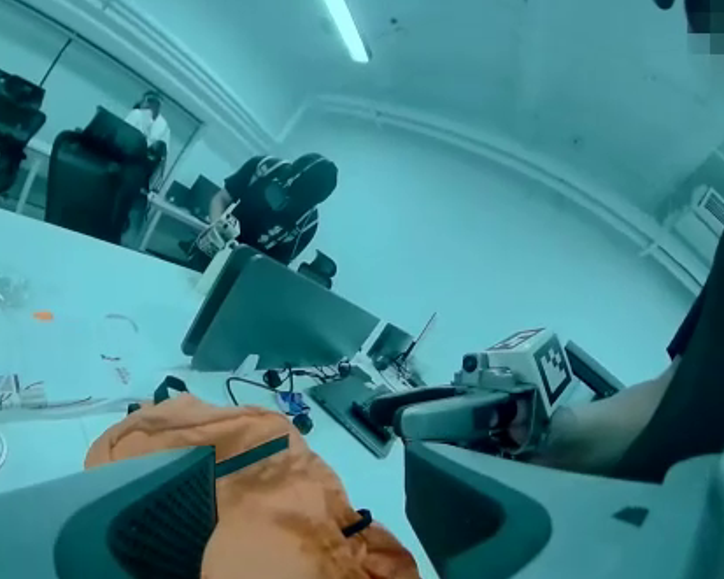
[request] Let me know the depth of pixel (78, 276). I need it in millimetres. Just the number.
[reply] 368
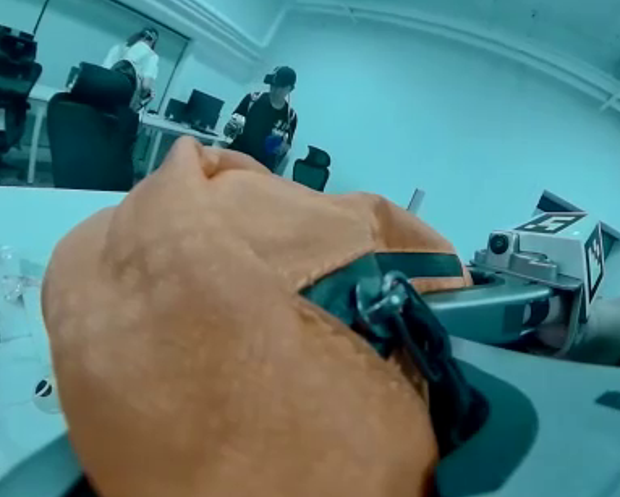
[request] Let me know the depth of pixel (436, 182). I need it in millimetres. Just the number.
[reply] 1922
